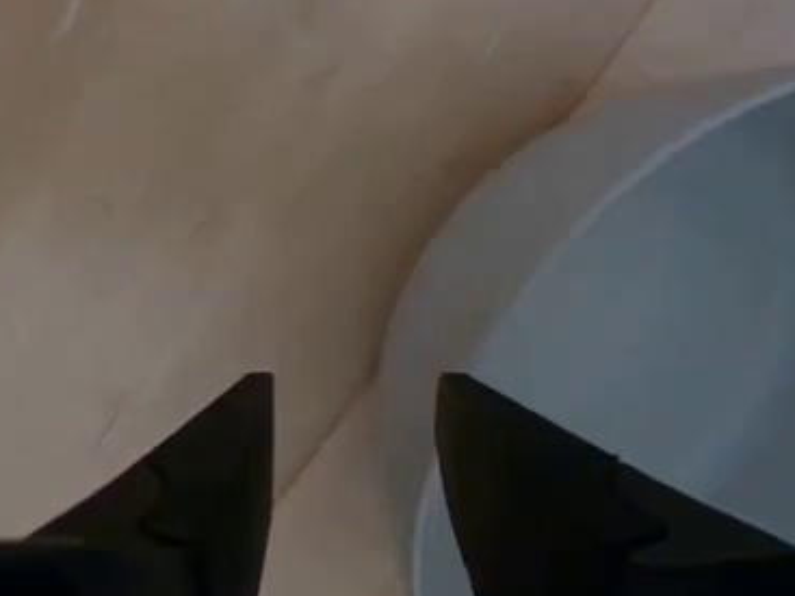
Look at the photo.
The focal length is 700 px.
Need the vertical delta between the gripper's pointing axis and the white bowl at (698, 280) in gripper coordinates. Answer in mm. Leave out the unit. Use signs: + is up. +1
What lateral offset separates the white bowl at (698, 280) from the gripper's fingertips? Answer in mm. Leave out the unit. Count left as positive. -84
